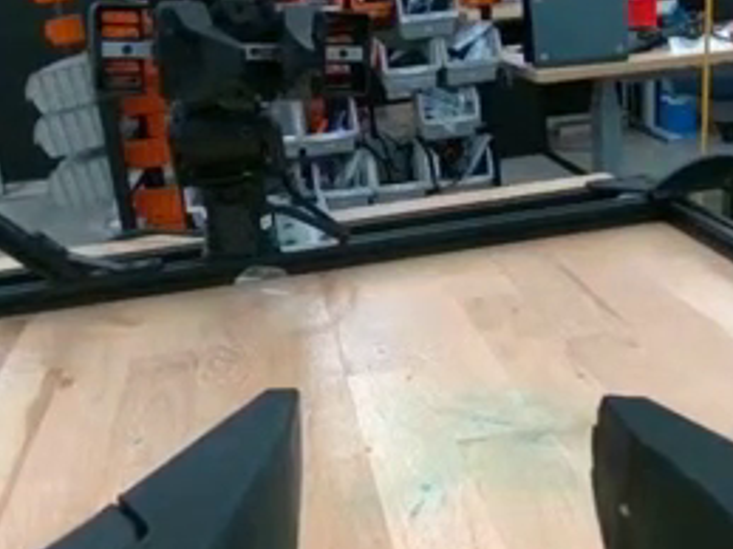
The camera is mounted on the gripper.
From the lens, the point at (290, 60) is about 55.8 cm away.
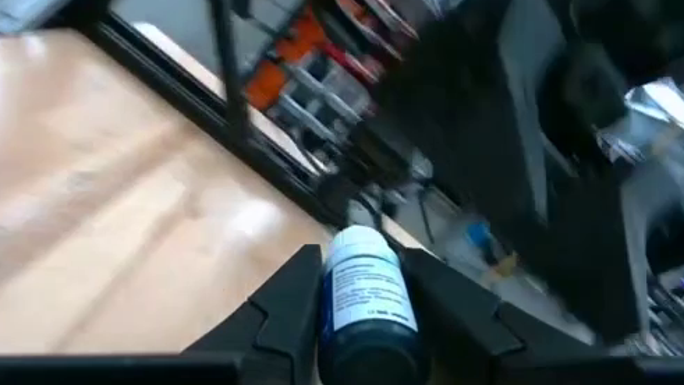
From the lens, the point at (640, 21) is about 16.5 cm away.
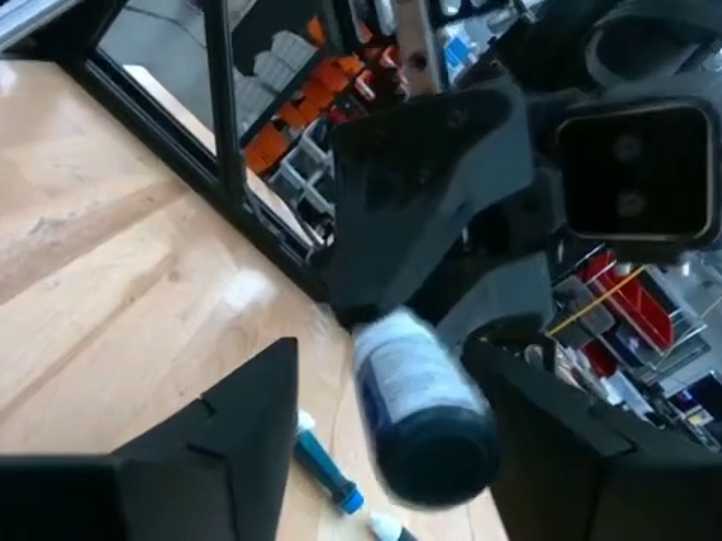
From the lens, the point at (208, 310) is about 38.7 cm away.
